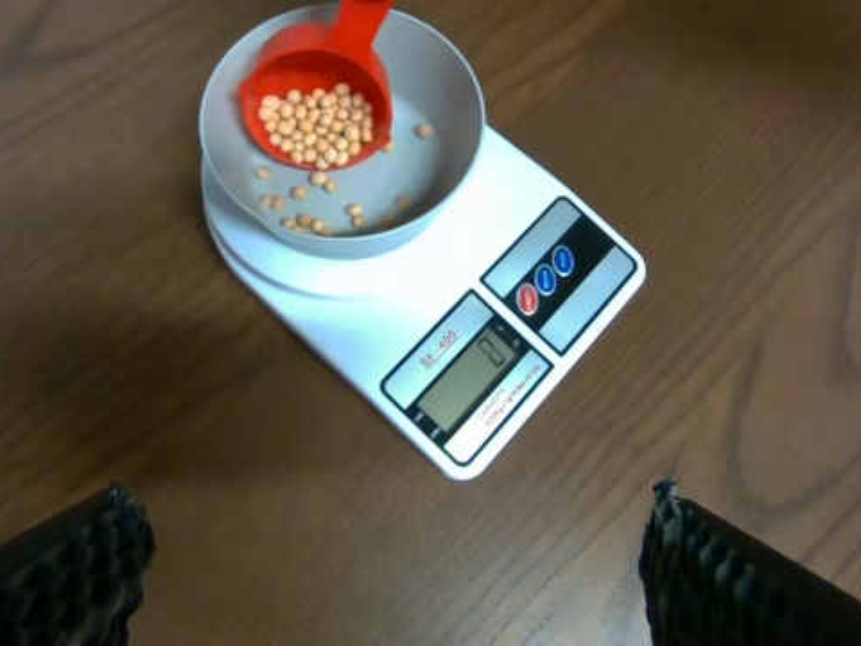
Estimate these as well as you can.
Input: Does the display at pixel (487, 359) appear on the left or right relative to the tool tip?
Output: right
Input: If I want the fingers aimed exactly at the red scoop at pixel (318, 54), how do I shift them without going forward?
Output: 3.4cm left; 6.6cm up
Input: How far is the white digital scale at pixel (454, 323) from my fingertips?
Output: 19.2cm
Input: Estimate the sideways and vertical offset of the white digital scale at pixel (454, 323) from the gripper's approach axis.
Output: 2.6cm right; 5.2cm down
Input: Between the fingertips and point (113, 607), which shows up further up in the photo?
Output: the fingertips
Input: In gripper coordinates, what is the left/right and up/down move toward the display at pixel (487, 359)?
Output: 4.1cm right; 6.7cm down
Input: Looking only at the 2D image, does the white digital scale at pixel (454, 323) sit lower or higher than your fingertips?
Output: higher
